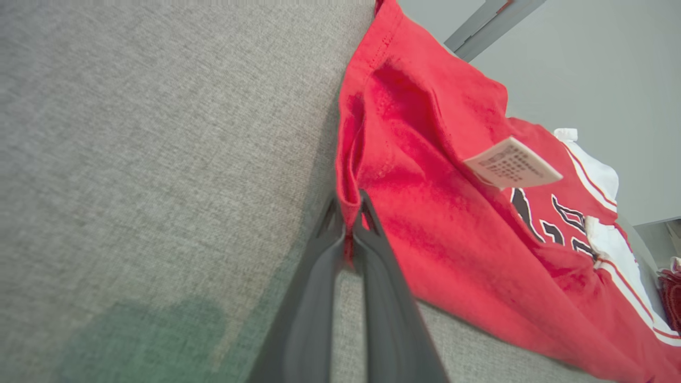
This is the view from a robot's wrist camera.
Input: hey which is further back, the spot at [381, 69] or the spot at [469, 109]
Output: spot at [469, 109]
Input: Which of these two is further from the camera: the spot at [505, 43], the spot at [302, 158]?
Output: spot at [505, 43]
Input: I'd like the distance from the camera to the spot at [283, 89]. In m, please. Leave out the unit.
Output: 0.128
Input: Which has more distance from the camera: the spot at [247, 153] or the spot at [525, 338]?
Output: spot at [525, 338]
